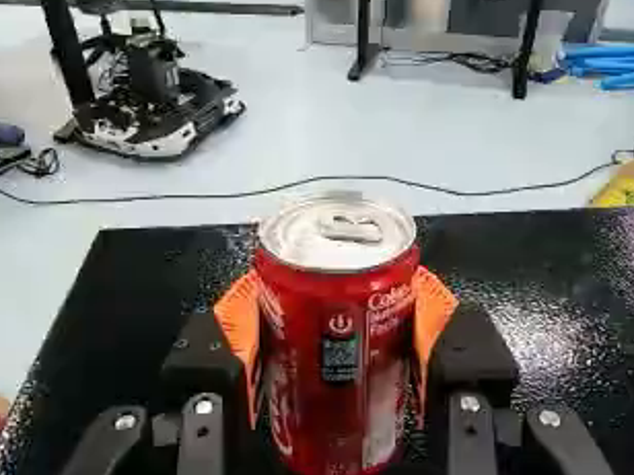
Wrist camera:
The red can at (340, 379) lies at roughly 0.170 meters from the camera.
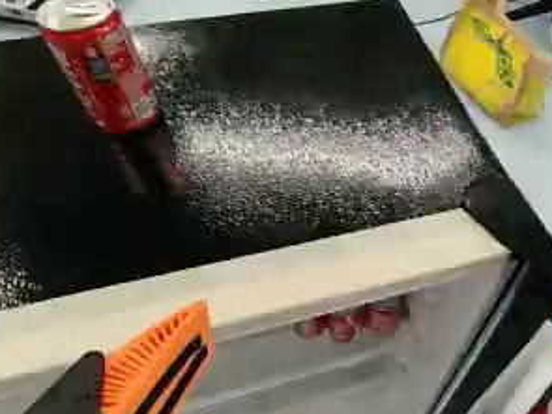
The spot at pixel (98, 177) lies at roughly 0.416 meters from the camera.
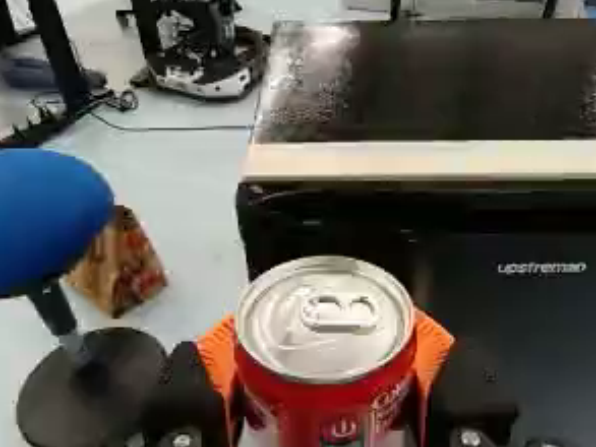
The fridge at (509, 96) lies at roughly 0.475 meters from the camera.
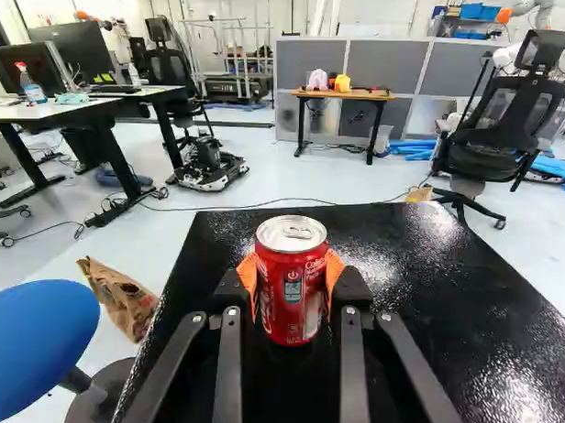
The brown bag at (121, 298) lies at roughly 0.875 meters from the camera.
